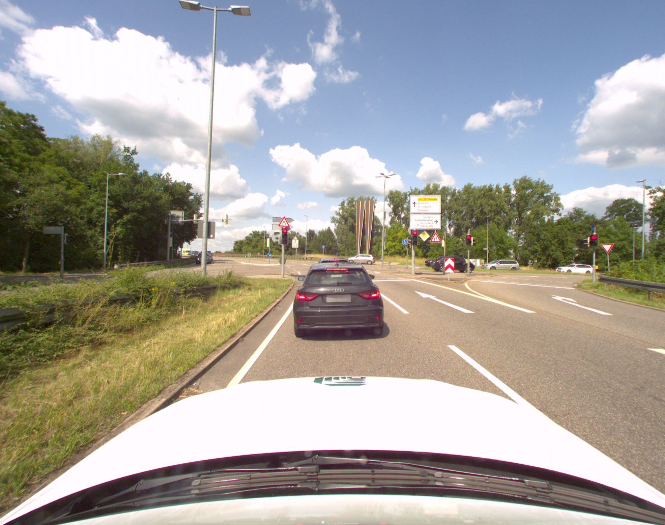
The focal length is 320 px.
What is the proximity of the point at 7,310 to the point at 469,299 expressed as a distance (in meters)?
11.2

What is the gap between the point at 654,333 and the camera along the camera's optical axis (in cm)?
635

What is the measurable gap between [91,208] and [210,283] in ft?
107

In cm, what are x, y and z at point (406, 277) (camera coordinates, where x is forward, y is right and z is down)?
(2054, 476, 96)

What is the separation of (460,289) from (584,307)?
15.3ft

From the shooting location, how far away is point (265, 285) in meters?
15.1

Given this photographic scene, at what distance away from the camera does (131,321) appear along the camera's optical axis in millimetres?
5488

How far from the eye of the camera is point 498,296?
11445mm

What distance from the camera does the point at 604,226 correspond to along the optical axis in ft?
247

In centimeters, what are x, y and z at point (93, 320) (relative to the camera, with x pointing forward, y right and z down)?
(525, -388, 93)

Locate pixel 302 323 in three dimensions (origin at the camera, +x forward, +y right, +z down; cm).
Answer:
(578, -54, 108)

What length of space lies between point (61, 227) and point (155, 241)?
83.0ft

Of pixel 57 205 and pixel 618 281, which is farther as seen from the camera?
pixel 57 205

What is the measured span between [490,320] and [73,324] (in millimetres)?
7920

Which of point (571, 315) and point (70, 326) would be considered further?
point (571, 315)

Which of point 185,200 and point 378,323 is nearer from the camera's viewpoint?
point 378,323

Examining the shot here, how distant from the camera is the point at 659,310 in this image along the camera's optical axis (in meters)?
9.75

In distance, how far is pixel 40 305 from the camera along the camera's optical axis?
170 inches

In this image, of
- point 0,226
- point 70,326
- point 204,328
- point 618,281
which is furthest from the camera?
point 0,226

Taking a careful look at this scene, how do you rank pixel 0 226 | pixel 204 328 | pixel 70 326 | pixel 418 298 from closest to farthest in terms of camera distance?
pixel 70 326 < pixel 204 328 < pixel 418 298 < pixel 0 226

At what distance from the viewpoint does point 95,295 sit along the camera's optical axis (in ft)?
17.6

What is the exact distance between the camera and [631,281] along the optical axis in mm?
12538

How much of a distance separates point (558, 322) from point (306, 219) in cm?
5505
